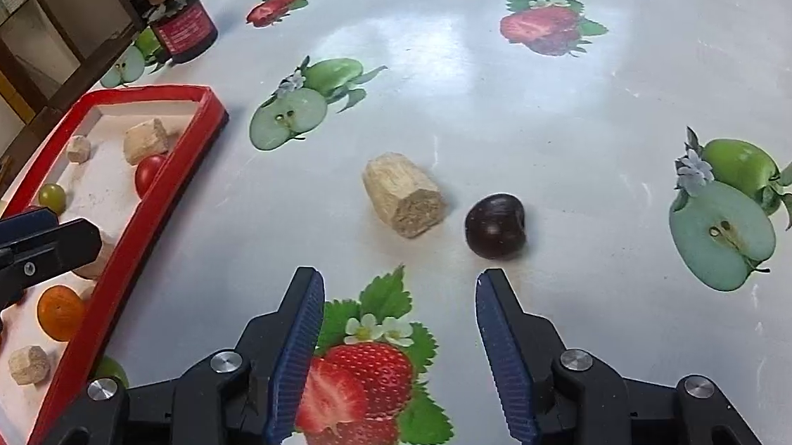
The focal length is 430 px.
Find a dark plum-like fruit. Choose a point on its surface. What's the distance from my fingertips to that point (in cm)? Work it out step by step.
Where the fingertips would meet: pixel (400, 287), depth ≈ 12.9 cm
Dark plum-like fruit: pixel (496, 221), depth ≈ 17.2 cm
Ahead = object depth - fingertip depth = 17.2 - 12.9 = 4.3 cm
Right of the fingertips ≈ 4.0 cm
Down from the fingertips ≈ -1.5 cm
Straight-line distance = √(ahead² + right² + down²) = √(4.3² + 4.0² + (-1.5)²) = 6.1 cm
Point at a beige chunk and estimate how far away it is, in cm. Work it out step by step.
Pixel: (406, 199)
Opposite edges: (379, 156), (425, 230)
Size in the image = √((425 - 379)² + (230 - 156)²) = 87 px
Real size ≈ 4.1 cm
Depth = focal length × real size / size in the image = 430 × 4.1 / 87 = 20.3 cm
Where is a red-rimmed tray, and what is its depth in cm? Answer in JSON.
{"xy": [176, 100], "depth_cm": 31.0}
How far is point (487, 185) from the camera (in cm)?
21.1
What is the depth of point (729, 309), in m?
0.137
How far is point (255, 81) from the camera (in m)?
0.328
